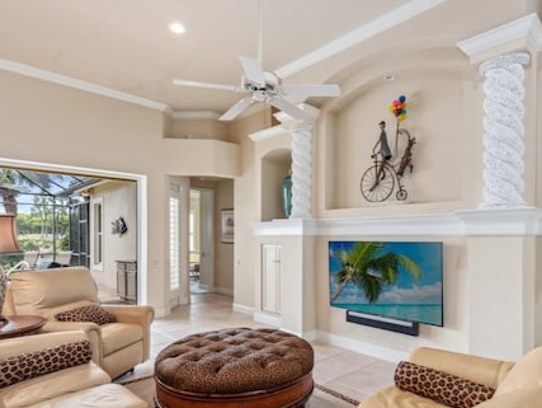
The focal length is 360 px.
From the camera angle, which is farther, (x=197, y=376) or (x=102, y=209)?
(x=102, y=209)

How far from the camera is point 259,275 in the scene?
5321 mm

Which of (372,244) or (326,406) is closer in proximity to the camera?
(326,406)

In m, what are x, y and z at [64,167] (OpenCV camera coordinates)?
(-2.73, -0.45, 5.15)

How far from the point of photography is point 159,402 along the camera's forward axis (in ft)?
6.90

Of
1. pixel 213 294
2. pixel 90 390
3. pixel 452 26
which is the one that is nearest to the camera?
pixel 90 390

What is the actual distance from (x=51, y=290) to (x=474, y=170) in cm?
395

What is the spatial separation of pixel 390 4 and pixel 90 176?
4454 millimetres

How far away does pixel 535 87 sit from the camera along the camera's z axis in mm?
2795

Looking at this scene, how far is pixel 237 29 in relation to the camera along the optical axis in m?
4.04

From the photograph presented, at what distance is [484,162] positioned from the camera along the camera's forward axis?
2882mm

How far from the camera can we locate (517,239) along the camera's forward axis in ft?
8.50

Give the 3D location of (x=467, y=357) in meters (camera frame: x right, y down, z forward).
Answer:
(1.07, 0.84, 1.79)

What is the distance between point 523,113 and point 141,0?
136 inches

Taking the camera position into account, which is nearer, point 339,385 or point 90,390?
point 90,390

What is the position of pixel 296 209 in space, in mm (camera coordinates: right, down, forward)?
(334, 83, 4490)

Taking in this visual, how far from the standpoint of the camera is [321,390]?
2837 mm

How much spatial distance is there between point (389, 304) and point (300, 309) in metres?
1.15

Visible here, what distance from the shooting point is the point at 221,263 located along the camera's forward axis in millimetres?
7832

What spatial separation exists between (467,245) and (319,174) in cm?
199

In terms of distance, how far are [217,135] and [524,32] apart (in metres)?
4.83

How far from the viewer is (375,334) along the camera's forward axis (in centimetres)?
374

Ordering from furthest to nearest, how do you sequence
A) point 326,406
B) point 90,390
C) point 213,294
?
point 213,294
point 326,406
point 90,390
